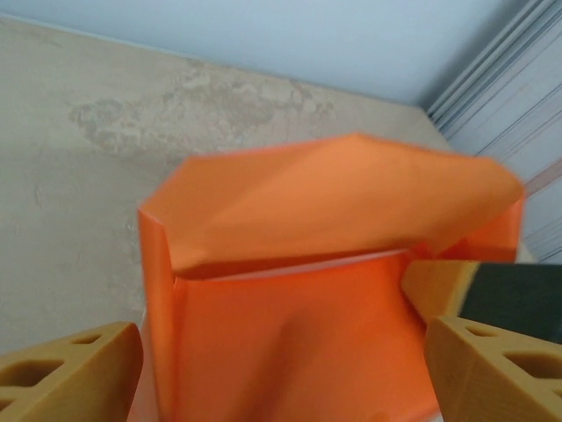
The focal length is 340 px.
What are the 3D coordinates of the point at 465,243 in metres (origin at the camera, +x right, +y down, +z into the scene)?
(0.095, 0.018, 0.172)

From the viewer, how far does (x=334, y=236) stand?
0.511 feet

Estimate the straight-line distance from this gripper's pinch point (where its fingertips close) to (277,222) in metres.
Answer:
0.050

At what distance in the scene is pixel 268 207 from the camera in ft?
0.409

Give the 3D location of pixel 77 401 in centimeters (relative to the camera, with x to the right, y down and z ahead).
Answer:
(-4.0, 3.8, 6.7)

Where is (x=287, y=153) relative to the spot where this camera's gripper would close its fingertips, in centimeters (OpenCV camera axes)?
(0.2, -5.2, 1.5)

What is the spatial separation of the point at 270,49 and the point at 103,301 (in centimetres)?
49.8

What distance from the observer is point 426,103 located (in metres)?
0.819

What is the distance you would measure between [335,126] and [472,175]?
40.8 centimetres

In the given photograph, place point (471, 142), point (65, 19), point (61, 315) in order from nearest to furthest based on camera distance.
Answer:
point (61, 315)
point (65, 19)
point (471, 142)

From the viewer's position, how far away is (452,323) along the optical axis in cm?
8.4

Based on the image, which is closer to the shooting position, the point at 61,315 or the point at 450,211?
the point at 450,211

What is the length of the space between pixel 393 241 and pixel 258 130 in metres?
0.305

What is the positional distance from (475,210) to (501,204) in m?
0.011

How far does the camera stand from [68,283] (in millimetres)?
240

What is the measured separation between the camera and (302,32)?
58.2 cm

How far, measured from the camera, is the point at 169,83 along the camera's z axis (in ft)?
1.383

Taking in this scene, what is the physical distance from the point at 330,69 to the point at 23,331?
2.070 ft

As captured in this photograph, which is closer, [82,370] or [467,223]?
[82,370]

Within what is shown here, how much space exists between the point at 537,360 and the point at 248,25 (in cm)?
57.9

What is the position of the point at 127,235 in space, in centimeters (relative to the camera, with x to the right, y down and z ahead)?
(-12.3, 2.2, 28.1)

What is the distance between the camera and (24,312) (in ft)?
0.718

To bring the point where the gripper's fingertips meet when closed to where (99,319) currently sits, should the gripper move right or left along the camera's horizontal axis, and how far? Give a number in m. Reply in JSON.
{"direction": "left", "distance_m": 0.124}

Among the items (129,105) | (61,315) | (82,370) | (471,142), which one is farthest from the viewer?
(471,142)

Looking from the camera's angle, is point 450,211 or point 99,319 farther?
point 99,319

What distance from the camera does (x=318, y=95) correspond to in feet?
1.877

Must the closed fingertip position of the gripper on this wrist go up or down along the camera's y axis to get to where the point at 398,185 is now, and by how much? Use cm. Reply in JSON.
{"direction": "up", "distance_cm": 4.3}
